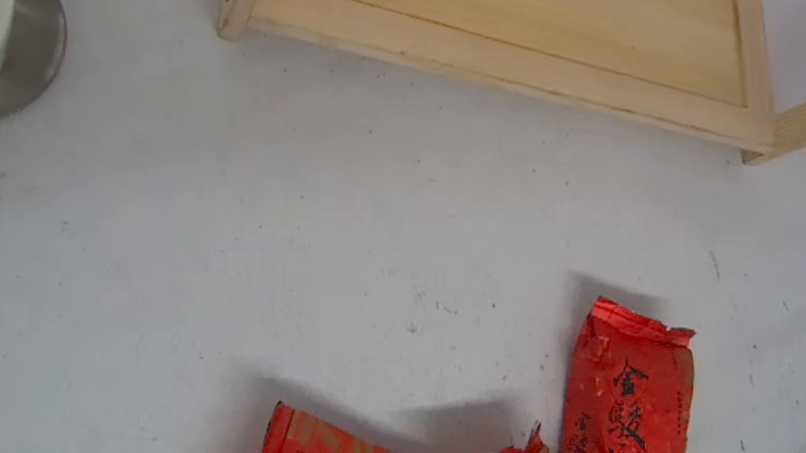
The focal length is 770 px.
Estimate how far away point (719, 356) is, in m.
0.396
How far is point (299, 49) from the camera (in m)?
0.337
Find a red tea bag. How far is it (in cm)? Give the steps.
Position in the image: (625, 421)
Edge pixels: (563, 421), (687, 431)
Apparent span = sqrt((687 - 563)**2 + (431 - 421)**2) = 124 px
Real span ~ 5.3 cm
Depth = focal length * real span / apparent span = 770 * 5.3 / 124 = 32.9 cm
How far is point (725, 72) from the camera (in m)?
0.414
